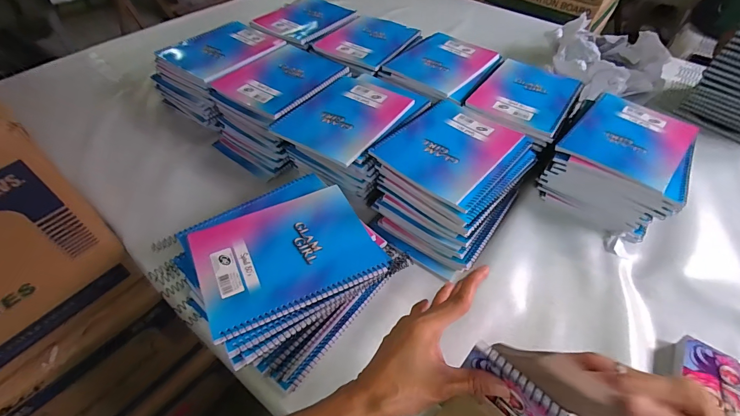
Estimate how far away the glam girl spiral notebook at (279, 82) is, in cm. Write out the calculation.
Endpoints: (210, 89), (348, 69)
Physical size ≈ 24.7 cm
Size in pixels = √((348 - 210)² + (89 - 69)²) = 139 px
Focal length ≈ 350 px
Distance = focal length · physical size / size in pixels = 350 · 24.7 / 139 = 62.2 cm
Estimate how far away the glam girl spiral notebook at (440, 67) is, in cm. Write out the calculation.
Endpoints: (380, 73), (501, 57)
Physical size ≈ 23.9 cm
Size in pixels = √((501 - 380)² + (73 - 57)²) = 122 px
Distance = focal length · physical size / size in pixels = 350 · 23.9 / 122 = 68.6 cm
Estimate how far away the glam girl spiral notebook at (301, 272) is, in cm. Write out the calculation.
Endpoints: (209, 329), (387, 254)
Physical size ≈ 23.0 cm
Size in pixels = √((387 - 209)² + (329 - 254)²) = 193 px
Distance = focal length · physical size / size in pixels = 350 · 23.0 / 193 = 41.7 cm
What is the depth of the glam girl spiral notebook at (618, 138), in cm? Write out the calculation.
Endpoints: (581, 117), (680, 164)
Physical size ≈ 17.0 cm
Size in pixels = √((680 - 581)² + (164 - 117)²) = 110 px
Distance = focal length · physical size / size in pixels = 350 · 17.0 / 110 = 54.1 cm
